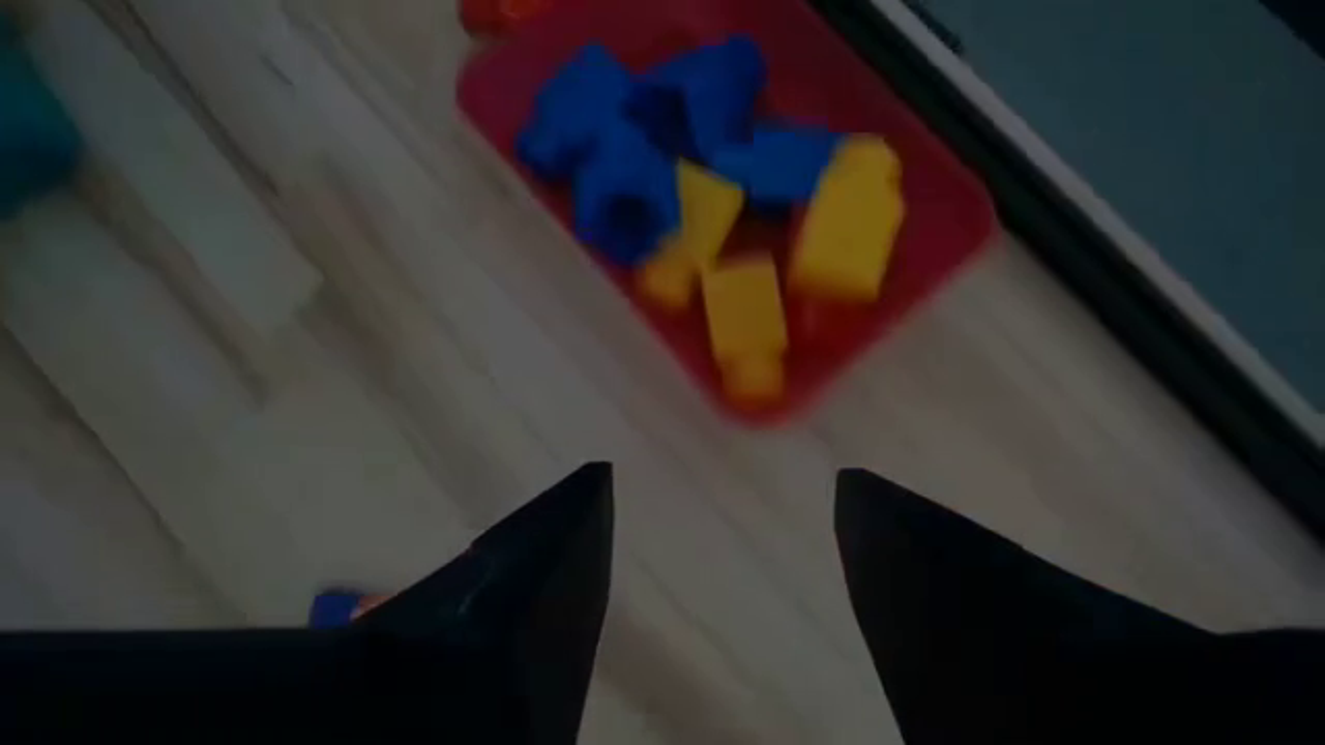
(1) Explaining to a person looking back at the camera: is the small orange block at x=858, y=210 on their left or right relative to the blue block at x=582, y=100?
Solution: Left.
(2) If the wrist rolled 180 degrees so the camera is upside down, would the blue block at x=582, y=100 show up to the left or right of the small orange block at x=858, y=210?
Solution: Right.
